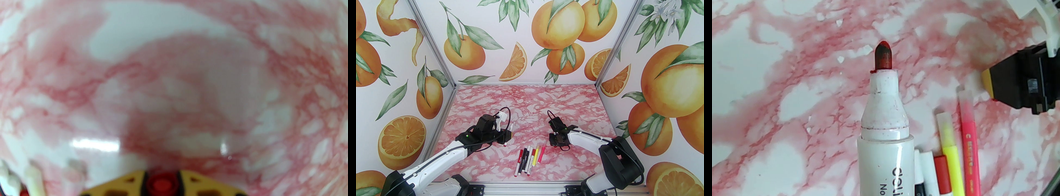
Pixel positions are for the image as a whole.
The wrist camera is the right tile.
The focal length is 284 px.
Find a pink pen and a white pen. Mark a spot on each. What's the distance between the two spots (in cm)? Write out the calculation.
Pink pen: pixel (970, 165), depth ≈ 28.9 cm
White pen: pixel (885, 177), depth ≈ 7.1 cm
Gap across the image ≈ 10.5 cm
Depth gap = 28.9 − 7.1 = 21.8 cm
Straight-line distance = √(gap across the image² + depth gap²) = √(10.5² + 21.8²) = 24.2 cm
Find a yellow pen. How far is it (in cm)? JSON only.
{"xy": [953, 170], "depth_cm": 27.2}
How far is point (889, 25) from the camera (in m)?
0.289
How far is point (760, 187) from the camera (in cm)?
19.3
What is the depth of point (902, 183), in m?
0.072
